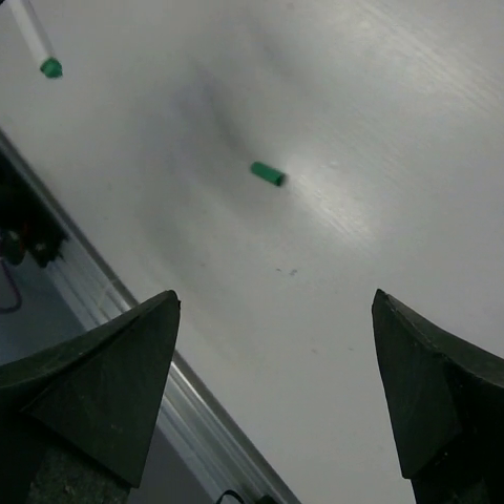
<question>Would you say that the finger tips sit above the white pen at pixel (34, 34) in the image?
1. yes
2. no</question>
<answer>2</answer>
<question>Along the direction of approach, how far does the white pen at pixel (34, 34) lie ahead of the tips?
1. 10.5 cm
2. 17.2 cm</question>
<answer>2</answer>
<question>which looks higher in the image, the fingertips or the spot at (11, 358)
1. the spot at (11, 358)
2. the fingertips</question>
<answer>2</answer>
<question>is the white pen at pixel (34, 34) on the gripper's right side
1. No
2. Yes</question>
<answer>1</answer>
